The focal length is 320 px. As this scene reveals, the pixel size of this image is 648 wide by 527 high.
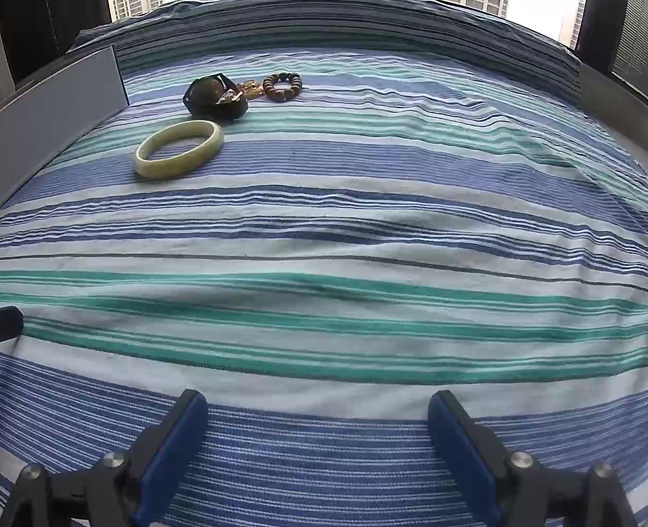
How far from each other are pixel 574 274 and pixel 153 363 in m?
0.24

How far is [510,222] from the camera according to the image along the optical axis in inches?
7.31

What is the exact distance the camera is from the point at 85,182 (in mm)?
223

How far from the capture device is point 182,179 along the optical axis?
0.21 meters

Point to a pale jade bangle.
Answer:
(172, 167)

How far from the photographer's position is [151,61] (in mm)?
520

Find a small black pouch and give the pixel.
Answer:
(215, 98)

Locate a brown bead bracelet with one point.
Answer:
[283, 86]

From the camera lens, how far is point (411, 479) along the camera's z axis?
0.09 meters

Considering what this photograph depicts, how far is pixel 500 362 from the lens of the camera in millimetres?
122

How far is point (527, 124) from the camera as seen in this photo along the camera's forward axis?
0.32 m

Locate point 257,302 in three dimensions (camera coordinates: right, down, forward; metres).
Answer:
(-0.030, 0.017, 0.141)

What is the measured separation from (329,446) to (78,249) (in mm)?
192

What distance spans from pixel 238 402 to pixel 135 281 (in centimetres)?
8.7

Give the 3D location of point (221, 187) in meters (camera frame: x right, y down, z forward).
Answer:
(-0.066, -0.051, 0.200)

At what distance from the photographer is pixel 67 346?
0.12 metres

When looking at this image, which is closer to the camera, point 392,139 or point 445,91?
point 392,139

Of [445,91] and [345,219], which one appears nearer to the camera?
[345,219]

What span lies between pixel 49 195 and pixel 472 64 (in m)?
0.70

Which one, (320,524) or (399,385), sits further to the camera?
(399,385)
